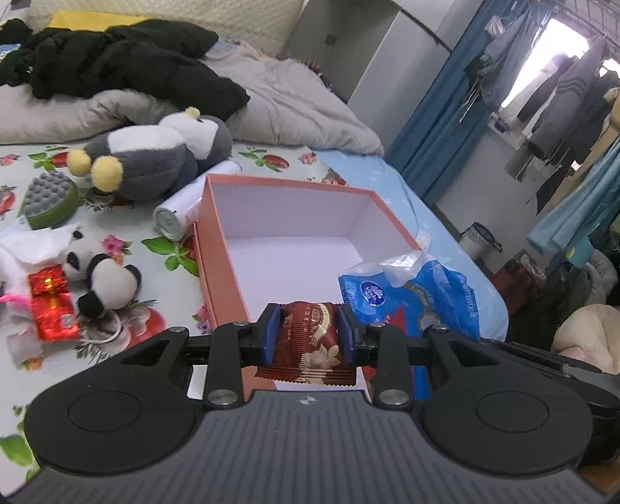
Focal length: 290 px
**Okay, the plush penguin near [155, 155] versus the red snack packet near [308, 341]: which one's closer to the camera?**
red snack packet

**From this vantage point, how far off is the open orange box near [223, 248], in cm?**
28.4

**Which one's nearer, the point at [181, 30] or the point at [190, 353]?**
point at [190, 353]

**Can you measure the open orange box near [223, 248] to the plush penguin near [155, 155], in cm?**
21.2

**Taking depth into account, what's the distance between the point at [278, 24] and the red snack packet near [308, 341], in cm?**
210.8

**Depth to the point at [190, 34], please. Give it in cm.**
67.9

**does the point at [256, 135] exceed 100 centimetres in distance from the camera**
no

